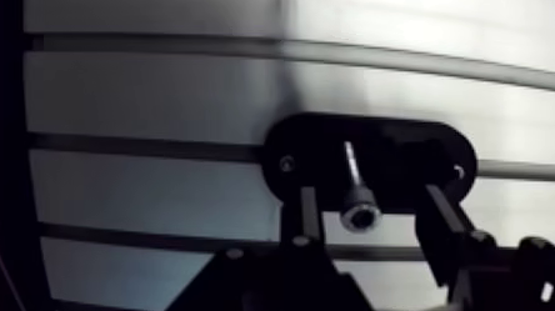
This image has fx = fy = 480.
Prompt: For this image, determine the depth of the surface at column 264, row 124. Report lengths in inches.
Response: roughly 8.7in

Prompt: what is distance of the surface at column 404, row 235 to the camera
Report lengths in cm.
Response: roughly 24.0cm

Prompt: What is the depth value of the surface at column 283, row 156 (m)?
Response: roughly 0.214m

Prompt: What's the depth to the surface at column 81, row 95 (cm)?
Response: roughly 21.5cm

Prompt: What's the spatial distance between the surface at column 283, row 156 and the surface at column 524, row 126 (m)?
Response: roughly 0.126m

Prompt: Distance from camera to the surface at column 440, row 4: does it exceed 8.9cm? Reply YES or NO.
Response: YES

